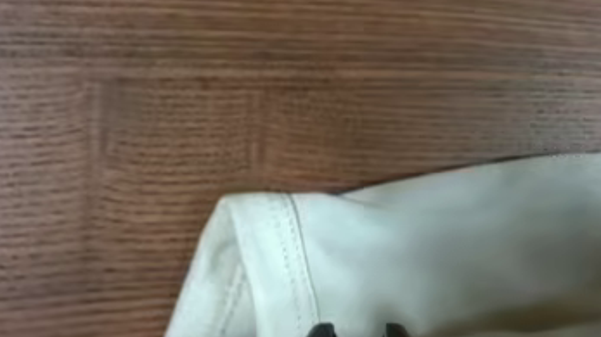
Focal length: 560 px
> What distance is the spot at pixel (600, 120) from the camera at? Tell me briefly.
Approximately 16.3 cm.
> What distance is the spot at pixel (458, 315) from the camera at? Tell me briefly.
Approximately 14.9 cm.
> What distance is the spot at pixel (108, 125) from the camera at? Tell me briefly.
Approximately 13.6 cm.
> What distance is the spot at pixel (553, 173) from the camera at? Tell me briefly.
Approximately 15.3 cm.
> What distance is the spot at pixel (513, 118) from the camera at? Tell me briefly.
Approximately 15.7 cm.
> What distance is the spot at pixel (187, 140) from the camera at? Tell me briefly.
Approximately 13.9 cm.
